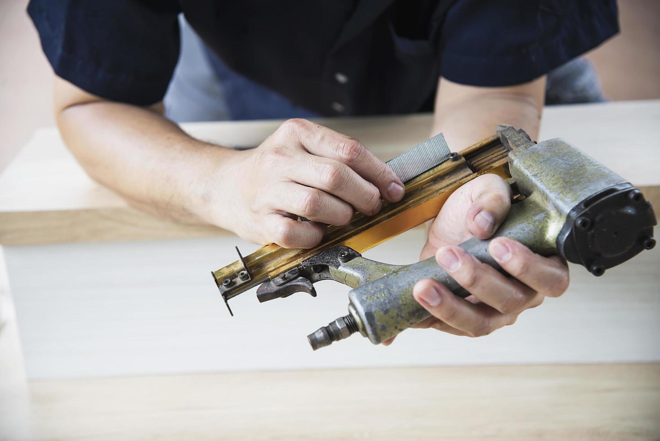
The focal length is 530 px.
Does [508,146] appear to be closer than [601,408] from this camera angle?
Yes

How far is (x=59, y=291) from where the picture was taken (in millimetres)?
660

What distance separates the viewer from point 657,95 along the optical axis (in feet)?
4.45

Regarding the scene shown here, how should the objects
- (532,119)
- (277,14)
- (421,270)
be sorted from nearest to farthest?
(421,270)
(532,119)
(277,14)

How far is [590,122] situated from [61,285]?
714 millimetres

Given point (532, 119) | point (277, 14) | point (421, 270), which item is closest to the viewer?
point (421, 270)

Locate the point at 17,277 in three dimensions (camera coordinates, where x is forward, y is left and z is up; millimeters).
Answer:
(652, 381, -70)

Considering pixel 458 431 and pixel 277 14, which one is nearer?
pixel 458 431

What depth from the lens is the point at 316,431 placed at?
0.61m

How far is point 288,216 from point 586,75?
27.8 inches

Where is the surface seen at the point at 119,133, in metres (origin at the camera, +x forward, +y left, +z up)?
(0.61, 0.24, 0.10)

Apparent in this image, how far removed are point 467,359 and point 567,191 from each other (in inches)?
15.0

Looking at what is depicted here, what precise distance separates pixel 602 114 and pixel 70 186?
701mm

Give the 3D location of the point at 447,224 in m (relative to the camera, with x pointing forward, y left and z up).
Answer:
(0.45, -0.10, 0.00)

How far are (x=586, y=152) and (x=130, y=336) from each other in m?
0.62

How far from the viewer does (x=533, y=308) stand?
64 cm

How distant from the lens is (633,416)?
60cm

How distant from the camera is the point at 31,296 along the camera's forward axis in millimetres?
661

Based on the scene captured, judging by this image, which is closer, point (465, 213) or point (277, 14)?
point (465, 213)

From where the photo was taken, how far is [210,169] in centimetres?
53

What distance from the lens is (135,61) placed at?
0.63m

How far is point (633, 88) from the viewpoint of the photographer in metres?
1.38

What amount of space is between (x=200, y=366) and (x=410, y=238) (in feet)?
1.04
